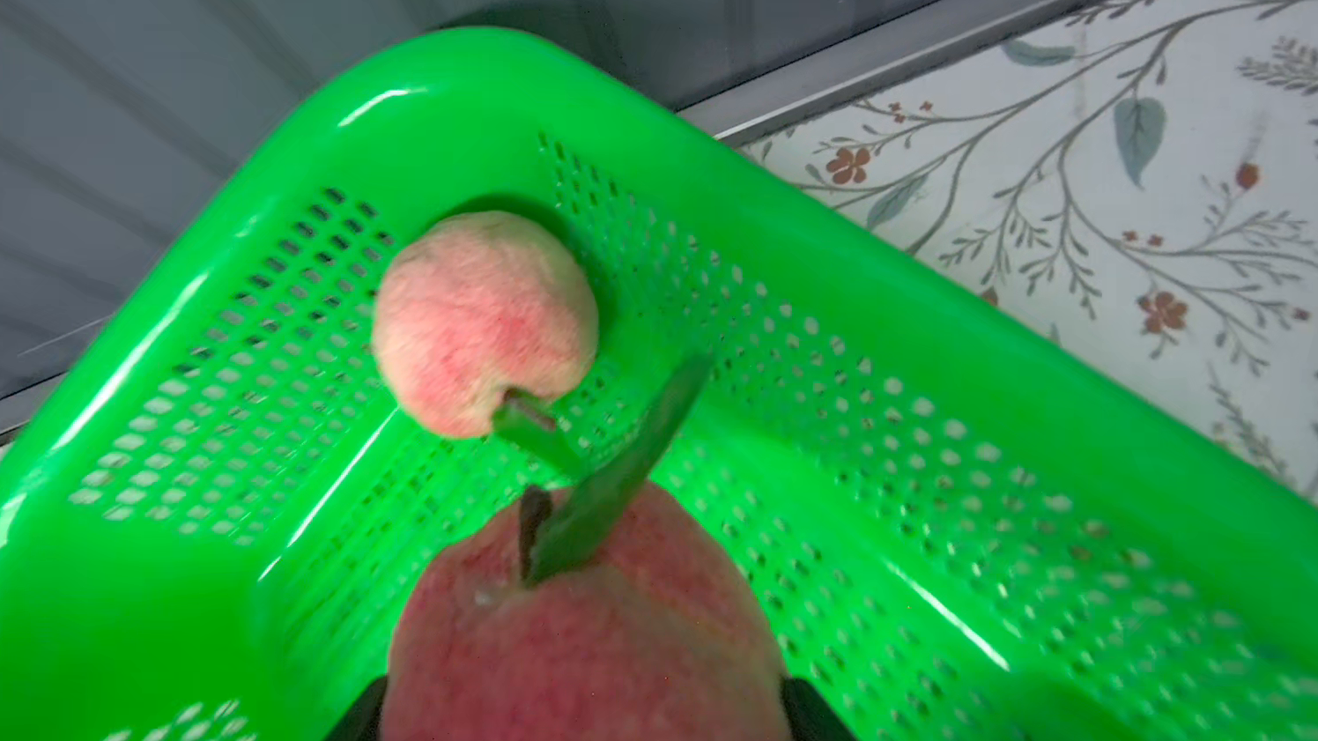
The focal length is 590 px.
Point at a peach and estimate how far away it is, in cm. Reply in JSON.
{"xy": [484, 300], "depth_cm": 16.8}
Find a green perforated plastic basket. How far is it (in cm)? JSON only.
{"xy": [1143, 675], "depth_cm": 13.9}
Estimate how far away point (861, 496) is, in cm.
18.1
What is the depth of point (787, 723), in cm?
8.4
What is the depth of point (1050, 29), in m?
0.224
